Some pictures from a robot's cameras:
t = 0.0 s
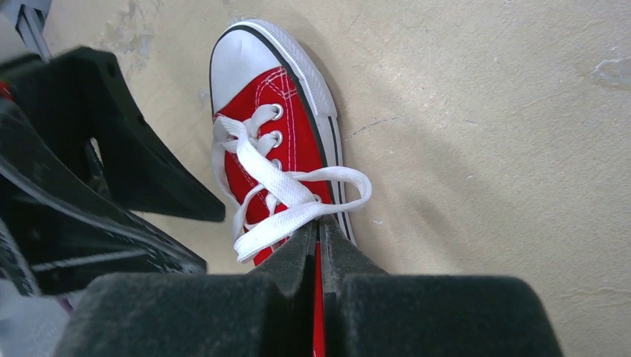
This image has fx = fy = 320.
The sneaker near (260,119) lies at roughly 18 centimetres from the camera.
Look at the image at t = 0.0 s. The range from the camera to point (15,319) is 53 centimetres.
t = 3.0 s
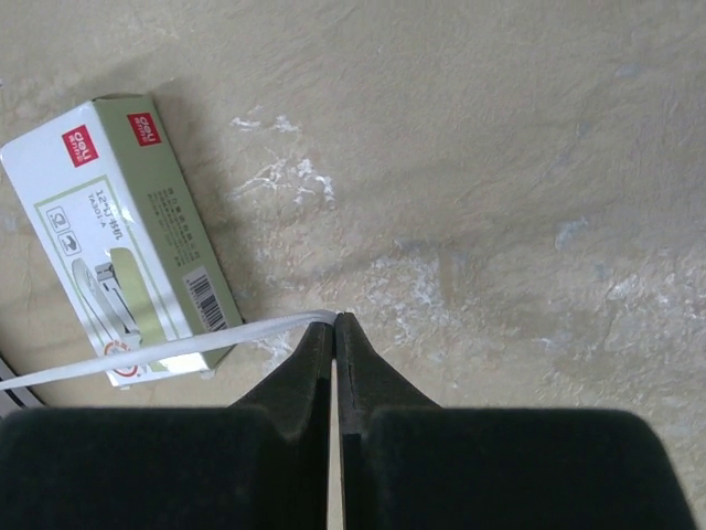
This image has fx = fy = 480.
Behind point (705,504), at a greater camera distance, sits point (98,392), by 9 centimetres.
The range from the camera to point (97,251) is 19 centimetres.
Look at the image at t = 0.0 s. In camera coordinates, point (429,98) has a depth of 18 centimetres.
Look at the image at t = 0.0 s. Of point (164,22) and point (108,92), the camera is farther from point (164,22).
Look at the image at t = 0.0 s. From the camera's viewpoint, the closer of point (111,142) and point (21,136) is point (21,136).
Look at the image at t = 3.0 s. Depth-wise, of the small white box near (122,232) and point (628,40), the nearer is point (628,40).
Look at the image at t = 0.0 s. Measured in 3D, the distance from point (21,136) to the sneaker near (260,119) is 10 centimetres.
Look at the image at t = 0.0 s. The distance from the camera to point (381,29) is 19 centimetres.
